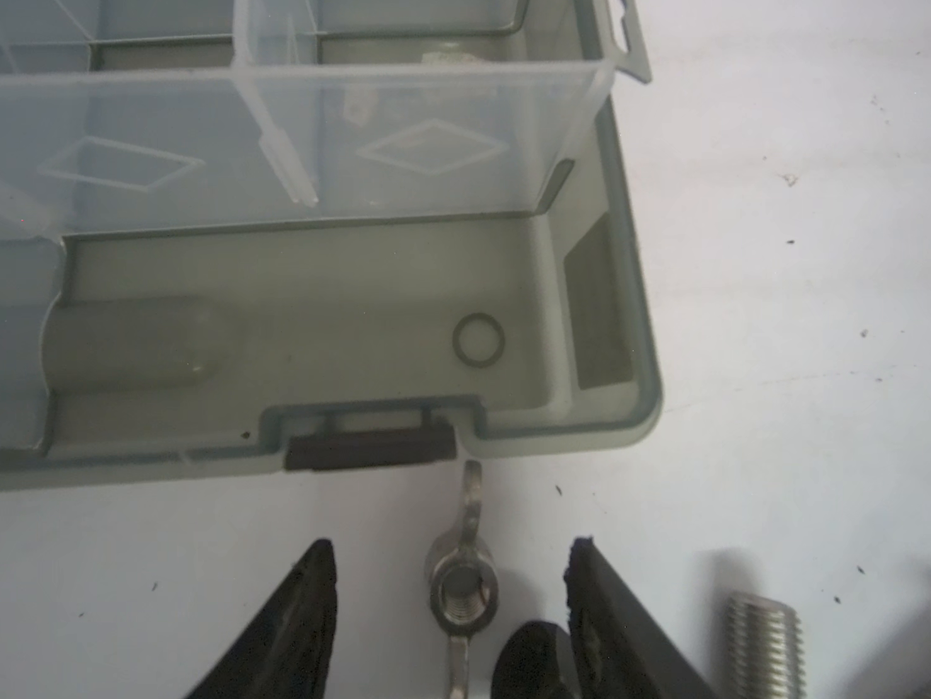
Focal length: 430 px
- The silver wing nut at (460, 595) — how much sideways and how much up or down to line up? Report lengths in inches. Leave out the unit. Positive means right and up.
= +0.1, -0.6
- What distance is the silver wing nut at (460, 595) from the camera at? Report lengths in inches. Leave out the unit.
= 4.1
